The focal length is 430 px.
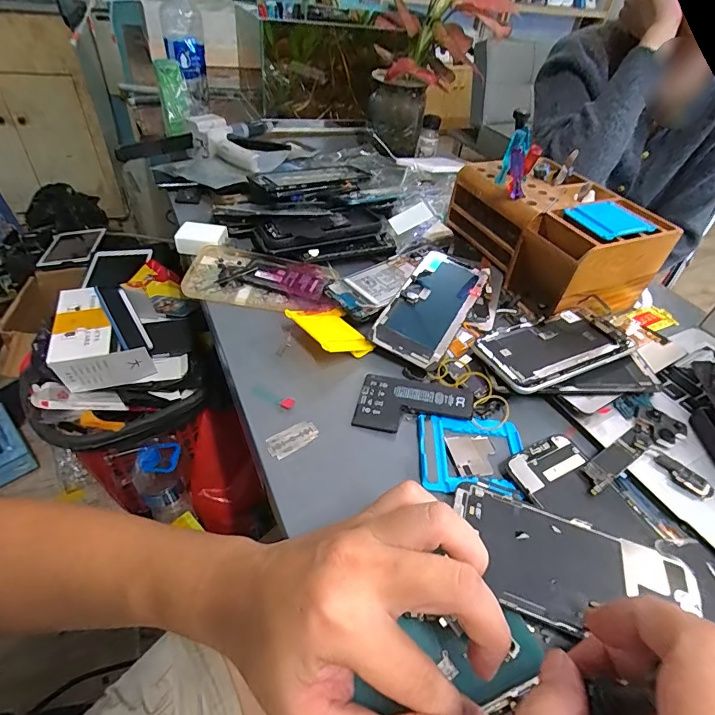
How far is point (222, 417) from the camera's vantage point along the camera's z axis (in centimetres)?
93.6

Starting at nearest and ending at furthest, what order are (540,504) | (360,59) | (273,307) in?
(540,504)
(273,307)
(360,59)

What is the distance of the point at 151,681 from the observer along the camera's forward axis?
0.394m

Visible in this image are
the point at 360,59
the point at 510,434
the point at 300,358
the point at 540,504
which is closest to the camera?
the point at 540,504

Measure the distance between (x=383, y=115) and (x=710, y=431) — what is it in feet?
2.292

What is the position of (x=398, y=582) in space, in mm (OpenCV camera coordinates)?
(18, 101, 192)

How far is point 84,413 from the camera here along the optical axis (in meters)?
0.731

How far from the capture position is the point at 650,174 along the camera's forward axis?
2.582 feet

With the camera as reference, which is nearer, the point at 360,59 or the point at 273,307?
the point at 273,307

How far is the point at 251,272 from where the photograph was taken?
0.473 meters

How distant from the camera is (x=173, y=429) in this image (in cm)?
85.8

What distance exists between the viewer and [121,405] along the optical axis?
0.788m

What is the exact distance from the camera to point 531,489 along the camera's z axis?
316 millimetres

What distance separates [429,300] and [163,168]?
0.468m

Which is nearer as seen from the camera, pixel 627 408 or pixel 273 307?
pixel 627 408

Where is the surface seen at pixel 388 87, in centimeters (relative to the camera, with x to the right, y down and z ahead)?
(5.3, -46.1, 73.3)

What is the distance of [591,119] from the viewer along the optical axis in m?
0.600

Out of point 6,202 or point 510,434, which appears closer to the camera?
point 510,434

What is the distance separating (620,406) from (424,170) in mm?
420

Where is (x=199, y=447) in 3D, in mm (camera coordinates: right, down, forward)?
(-350, 199, 950)

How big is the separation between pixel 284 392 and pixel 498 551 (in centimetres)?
20.5

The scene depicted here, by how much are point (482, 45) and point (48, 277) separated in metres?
2.265

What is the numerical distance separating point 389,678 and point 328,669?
27 millimetres
